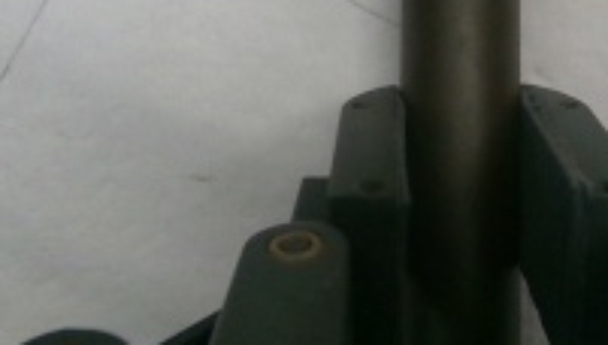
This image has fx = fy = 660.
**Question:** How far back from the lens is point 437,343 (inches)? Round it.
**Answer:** Point 437,343 sits about 3 in away.

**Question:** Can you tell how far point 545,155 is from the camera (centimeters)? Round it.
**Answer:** It's 7 cm away.

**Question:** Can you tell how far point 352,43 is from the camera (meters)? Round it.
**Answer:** About 0.11 m from the camera.

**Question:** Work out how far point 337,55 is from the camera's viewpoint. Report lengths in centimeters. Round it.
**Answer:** The depth is 11 cm.

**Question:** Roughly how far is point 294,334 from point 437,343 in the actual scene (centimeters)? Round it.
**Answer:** It's about 3 cm.

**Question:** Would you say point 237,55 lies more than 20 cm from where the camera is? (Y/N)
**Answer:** N

